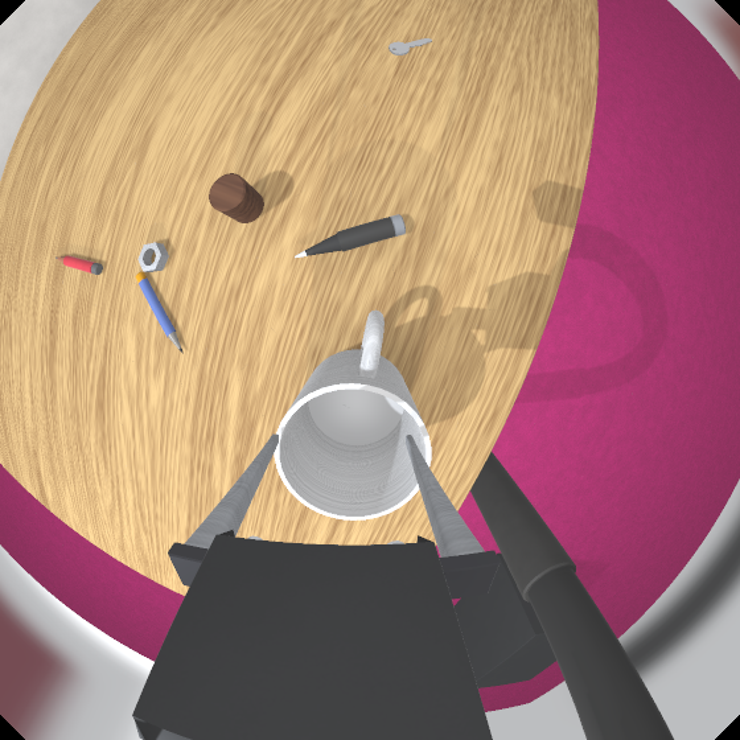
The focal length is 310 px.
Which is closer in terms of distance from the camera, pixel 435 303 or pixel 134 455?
pixel 435 303

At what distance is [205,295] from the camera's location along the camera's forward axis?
24.9 cm

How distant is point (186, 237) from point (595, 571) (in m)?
2.724

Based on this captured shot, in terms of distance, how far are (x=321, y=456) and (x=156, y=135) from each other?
361 mm

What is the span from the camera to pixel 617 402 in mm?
1216

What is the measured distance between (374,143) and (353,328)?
16.5cm

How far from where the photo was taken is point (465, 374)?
0.270m

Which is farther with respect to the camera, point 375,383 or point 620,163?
point 620,163

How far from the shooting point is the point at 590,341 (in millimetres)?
1144

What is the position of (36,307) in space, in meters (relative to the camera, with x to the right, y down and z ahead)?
(-0.441, -0.083, 0.240)

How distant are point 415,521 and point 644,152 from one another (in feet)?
6.587

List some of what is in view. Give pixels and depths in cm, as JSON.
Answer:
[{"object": "marker", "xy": [358, 235], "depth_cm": 22.6}, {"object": "mug", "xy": [352, 435], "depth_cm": 27.7}, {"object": "cylinder", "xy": [235, 198], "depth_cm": 18.8}, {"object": "pen", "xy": [157, 309], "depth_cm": 24.1}, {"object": "key", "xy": [405, 48], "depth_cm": 19.1}, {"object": "nut", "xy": [148, 257], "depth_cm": 23.4}]

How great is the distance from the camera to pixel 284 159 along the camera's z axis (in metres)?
0.223

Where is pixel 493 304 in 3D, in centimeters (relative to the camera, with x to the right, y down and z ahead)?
(10.8, -5.7, 25.6)

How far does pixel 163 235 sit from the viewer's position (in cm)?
23.4

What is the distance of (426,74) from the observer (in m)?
0.202

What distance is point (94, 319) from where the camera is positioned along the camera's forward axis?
0.817ft

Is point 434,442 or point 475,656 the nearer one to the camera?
point 434,442
